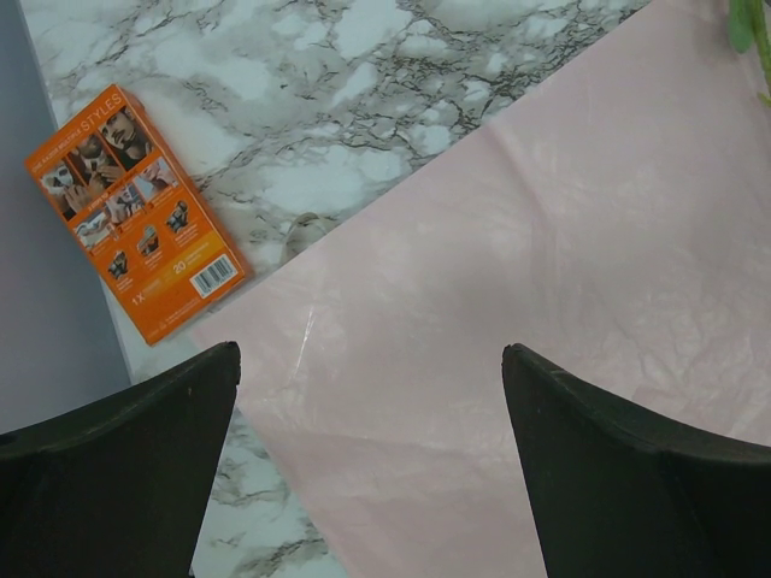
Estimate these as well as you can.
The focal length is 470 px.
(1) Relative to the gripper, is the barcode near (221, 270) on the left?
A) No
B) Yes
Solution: B
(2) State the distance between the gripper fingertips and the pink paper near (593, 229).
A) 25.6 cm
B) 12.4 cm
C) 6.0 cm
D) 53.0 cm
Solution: A
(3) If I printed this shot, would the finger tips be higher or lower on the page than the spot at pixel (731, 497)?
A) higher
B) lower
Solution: A
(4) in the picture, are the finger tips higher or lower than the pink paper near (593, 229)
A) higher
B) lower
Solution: B
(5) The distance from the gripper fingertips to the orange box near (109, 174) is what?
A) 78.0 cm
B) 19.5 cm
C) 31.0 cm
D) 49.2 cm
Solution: C
